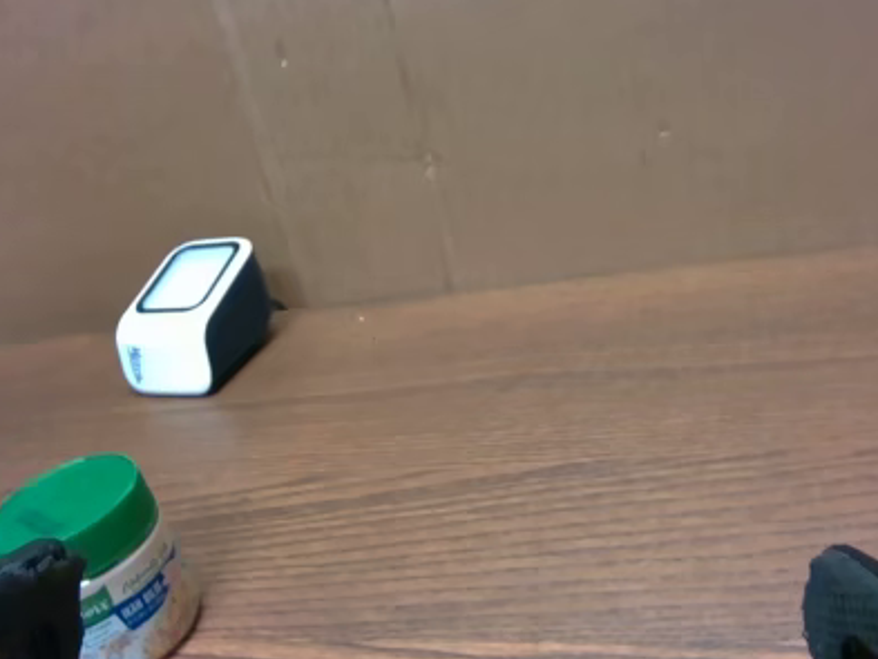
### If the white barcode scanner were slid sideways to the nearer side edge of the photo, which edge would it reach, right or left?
Left

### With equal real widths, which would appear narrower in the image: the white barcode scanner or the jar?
The white barcode scanner

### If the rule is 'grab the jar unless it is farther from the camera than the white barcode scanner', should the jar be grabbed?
Yes

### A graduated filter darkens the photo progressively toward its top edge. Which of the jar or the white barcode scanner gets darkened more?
The white barcode scanner

